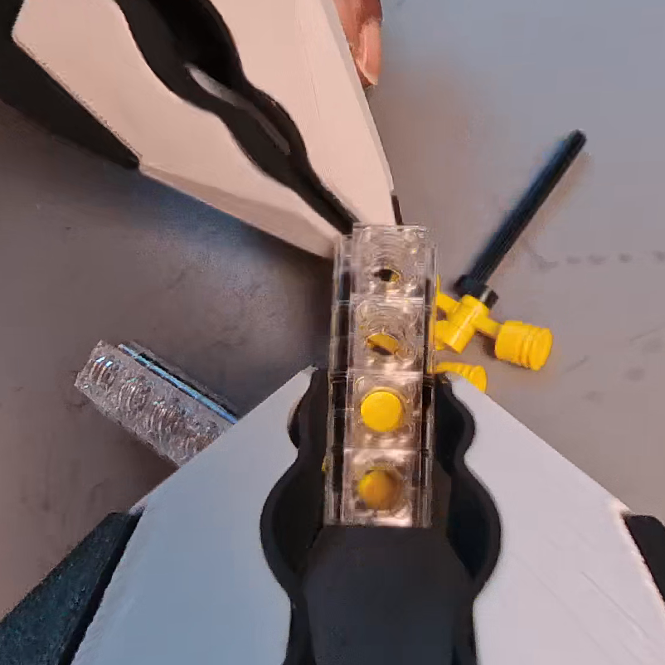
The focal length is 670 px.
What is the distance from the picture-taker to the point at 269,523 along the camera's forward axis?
9.1 cm

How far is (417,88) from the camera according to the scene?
0.210 metres

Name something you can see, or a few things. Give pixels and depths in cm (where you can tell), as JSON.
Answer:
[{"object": "clear four-hole block", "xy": [383, 343]}, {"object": "black axle", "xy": [528, 205], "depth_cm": 16.8}]

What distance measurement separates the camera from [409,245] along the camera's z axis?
0.498 ft

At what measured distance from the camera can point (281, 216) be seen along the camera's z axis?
170mm

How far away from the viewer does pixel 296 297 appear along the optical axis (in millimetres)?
203

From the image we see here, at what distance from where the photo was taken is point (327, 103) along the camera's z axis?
16.1 cm

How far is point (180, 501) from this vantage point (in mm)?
97
